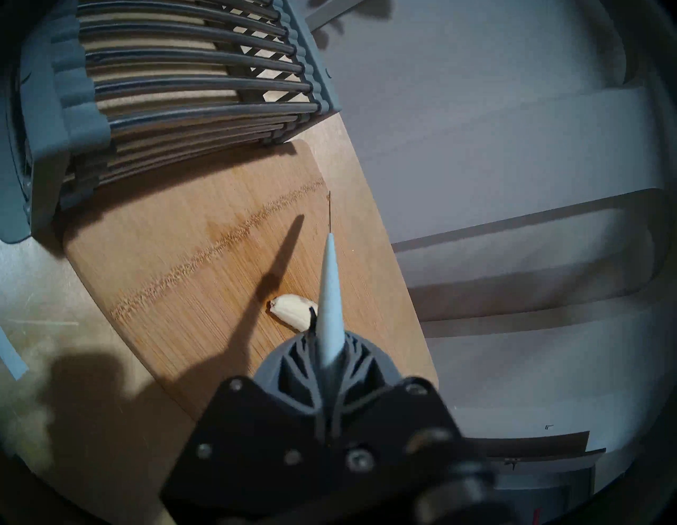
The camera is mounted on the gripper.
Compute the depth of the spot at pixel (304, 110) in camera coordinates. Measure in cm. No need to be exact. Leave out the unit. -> 19
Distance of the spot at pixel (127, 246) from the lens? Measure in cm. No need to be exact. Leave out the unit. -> 13
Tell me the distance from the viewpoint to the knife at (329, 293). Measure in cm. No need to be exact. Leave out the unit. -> 14
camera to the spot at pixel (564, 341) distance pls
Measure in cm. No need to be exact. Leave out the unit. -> 140
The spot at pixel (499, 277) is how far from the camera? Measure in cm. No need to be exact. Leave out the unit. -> 159
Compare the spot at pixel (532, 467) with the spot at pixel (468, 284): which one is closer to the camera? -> spot at pixel (468, 284)
